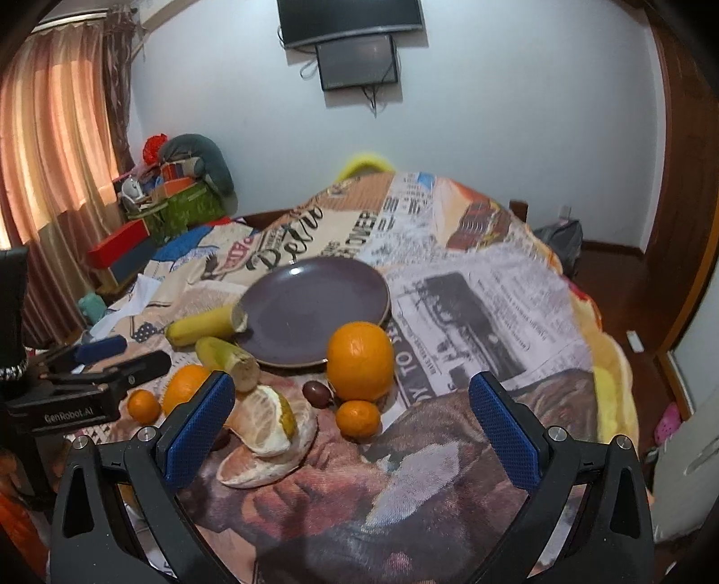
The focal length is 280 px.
> Report the point-to-point distance between point (x=436, y=161) and point (x=335, y=172). (Unit: feet) Roughly is fine. Answer in JSON.
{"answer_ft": 2}
> What is the distance between the camera and point (x=420, y=95)? (Unit: feet) Roughly is fine. Answer in JSON.
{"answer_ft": 4}
> If I'm looking through this camera, how far away is point (x=436, y=161)? (Unit: feet) Roughly is fine. Answer in JSON.
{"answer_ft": 4}
> Need depth of point (x=335, y=172) from the camera. (Unit: feet) Roughly is fine. Answer in JSON.
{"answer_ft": 5}
> Which one is closer up, point (x=379, y=290) or point (x=295, y=246)? Answer in JSON.
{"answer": "point (x=379, y=290)"}
> How far from the camera would you say point (x=548, y=192) is? (Unit: feet) Roughly is fine. Answer in JSON.
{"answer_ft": 4}
